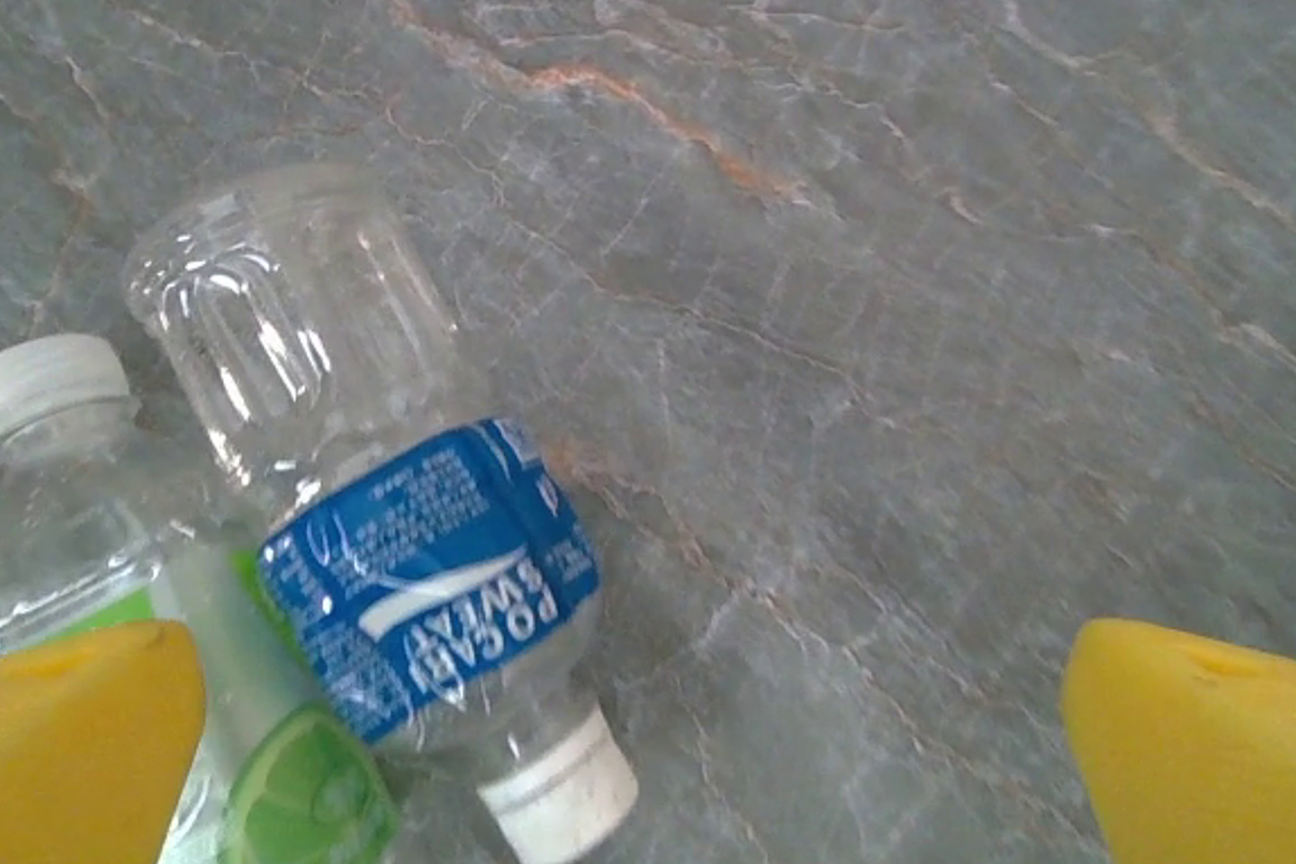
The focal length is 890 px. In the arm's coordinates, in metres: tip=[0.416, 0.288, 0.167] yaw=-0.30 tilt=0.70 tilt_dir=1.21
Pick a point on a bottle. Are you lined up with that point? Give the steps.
Bottle: pixel (427, 562)
Going straight down, the gripper lands at: (608, 605)
Gap right in the image ≈ -0.036 m
Gap up in the image ≈ 0.010 m
Image right, in the arm's axes = (cos(yaw), sin(yaw)) = (cos(-0.30), sin(-0.30)) = (0.955, -0.296)
Image up, in the arm's axes = (-sin(yaw), cos(yaw)) = (0.296, 0.955)
Move = gap right * image right + gap up * image up = -0.036 * (0.955, -0.296) + 0.010 * (0.296, 0.955) = (-0.031, 0.020) m
Goal = tip + move = (0.416, 0.288) + (-0.031, 0.020) = (0.385, 0.308) m
Distance to move = sqrt((-0.031)^2 + 0.020^2) = 0.037 m
Lined up (within 0.02 m)? 0.037 >= 0.02, so no
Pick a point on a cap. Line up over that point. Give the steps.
Cap: pixel (567, 799)
Going straight down, the gripper lands at: (608, 605)
Gap right in the image ≈ -0.008 m
Gap up in the image ≈ -0.038 m
Image right, in the arm's axes = (cos(yaw), sin(yaw)) = (cos(-0.30), sin(-0.30)) = (0.955, -0.296)
Image up, in the arm's axes = (-sin(yaw), cos(yaw)) = (0.296, 0.955)
Move = gap right * image right + gap up * image up = -0.008 * (0.955, -0.296) + (-0.038) * (0.296, 0.955) = (-0.019, -0.034) m
Goal = tip + move = (0.416, 0.288) + (-0.019, -0.034) = (0.397, 0.254) m
Distance to move = sqrt((-0.019)^2 + (-0.034)^2) = 0.039 m
Lined up already (within 0.02 m)? 0.039 >= 0.02, so no
